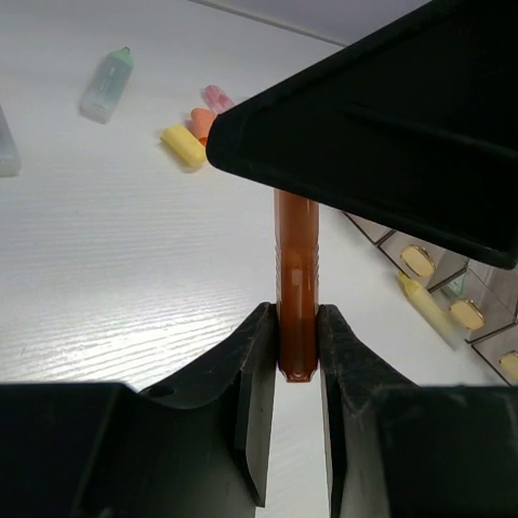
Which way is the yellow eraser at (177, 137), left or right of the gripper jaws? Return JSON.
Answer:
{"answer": "left"}
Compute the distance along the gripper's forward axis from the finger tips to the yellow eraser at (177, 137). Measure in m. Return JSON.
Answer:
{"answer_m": 0.243}
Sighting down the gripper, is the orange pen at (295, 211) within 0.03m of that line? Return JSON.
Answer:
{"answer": false}
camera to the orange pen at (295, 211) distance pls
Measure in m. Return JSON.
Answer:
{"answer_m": 0.117}
